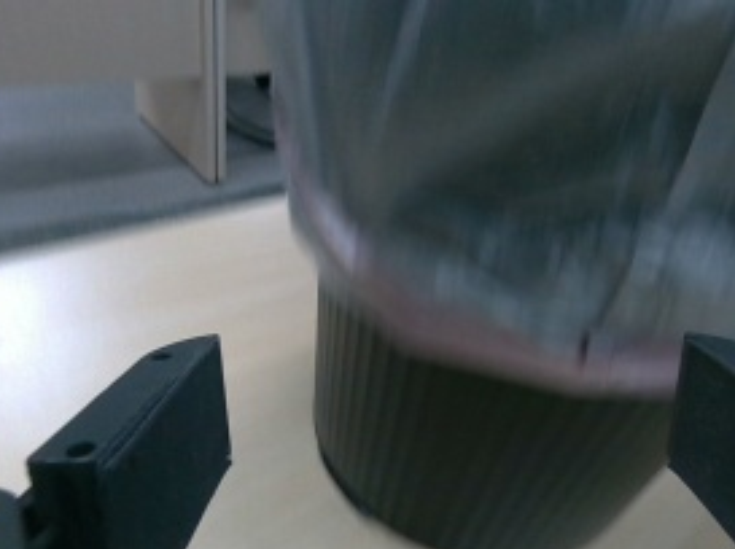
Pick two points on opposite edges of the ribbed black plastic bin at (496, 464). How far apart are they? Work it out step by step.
Real size ≈ 15.8 cm
Edges: (315, 398), (627, 500)
Apparent size = √((627 - 315)² + (500 - 398)²) = 328 px
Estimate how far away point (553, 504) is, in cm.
25.1
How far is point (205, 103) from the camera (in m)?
1.649
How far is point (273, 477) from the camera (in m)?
0.309
